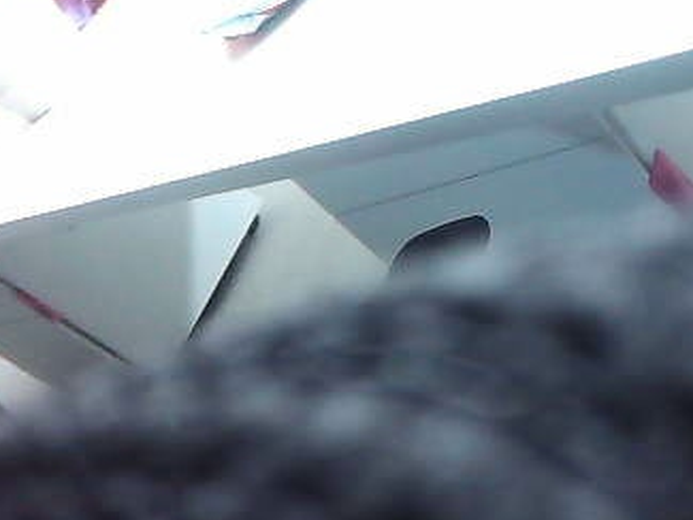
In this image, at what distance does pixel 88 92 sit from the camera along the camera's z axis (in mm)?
1130

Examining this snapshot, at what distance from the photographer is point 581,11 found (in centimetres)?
49.4

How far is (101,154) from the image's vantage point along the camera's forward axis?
0.93 meters

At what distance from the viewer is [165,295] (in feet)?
7.76

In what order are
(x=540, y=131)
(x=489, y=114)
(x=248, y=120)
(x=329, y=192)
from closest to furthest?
(x=489, y=114) → (x=248, y=120) → (x=540, y=131) → (x=329, y=192)

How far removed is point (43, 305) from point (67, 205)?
1343 mm

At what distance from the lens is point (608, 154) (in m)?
0.92

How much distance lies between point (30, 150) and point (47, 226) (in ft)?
0.68

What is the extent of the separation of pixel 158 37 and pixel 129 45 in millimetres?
85

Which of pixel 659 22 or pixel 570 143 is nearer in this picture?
pixel 659 22

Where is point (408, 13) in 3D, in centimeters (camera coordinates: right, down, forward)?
(4.1, -16.8, 65.1)

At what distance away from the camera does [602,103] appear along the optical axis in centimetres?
46.2

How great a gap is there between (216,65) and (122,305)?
1.50m

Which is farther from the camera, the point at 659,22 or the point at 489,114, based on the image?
the point at 489,114

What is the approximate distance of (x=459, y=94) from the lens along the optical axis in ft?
1.74

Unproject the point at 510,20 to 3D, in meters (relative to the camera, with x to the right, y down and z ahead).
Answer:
(0.093, -0.137, 0.541)

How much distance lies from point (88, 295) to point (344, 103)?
1714mm

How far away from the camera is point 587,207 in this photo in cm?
97.7

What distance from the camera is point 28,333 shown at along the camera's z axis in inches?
89.68

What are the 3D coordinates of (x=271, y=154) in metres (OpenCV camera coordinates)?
(-0.050, -0.071, 0.658)

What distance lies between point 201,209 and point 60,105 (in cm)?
129.2

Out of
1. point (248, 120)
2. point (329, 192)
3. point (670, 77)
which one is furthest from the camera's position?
point (329, 192)

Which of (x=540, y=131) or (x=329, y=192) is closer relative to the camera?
(x=540, y=131)
